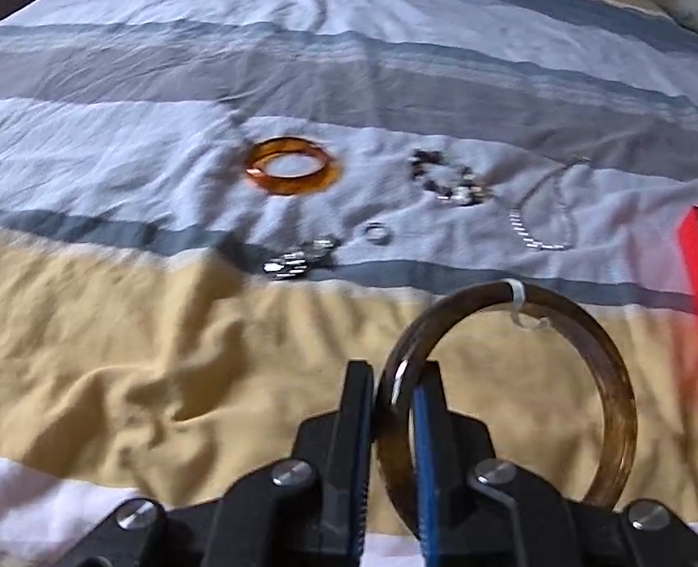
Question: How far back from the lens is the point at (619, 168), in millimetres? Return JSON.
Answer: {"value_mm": 484}

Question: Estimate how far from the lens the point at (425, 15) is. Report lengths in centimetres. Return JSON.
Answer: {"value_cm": 75.6}

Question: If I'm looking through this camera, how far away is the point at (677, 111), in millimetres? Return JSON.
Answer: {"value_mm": 612}

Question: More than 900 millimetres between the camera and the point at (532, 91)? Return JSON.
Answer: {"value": false}

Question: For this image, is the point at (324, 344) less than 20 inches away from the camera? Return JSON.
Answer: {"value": true}

